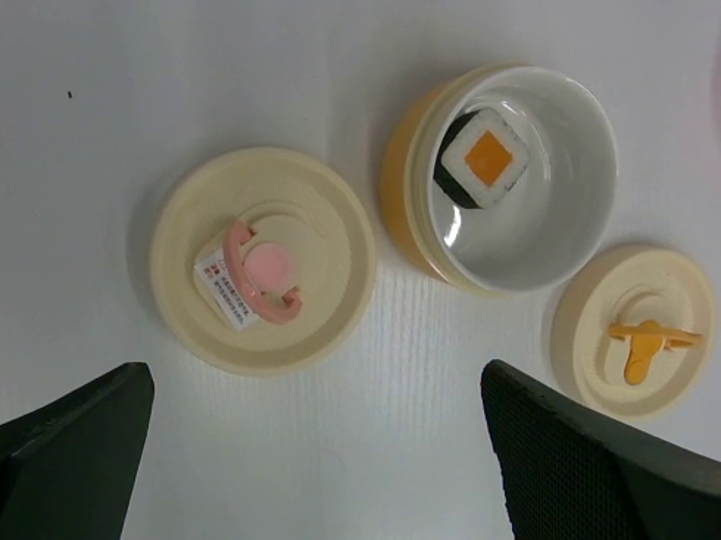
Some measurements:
Which way does the sushi roll at pixel (481,155) slide in the picture if it's pulled toward the pink handle at pixel (239,234), right or left?
left
If the camera pans right, will the pink handle at pixel (239,234) drift toward the middle of the frame?
no
If I push the sushi roll at pixel (481,155) from its left side, will it move toward the centre or away from the centre of the photo?
away from the centre
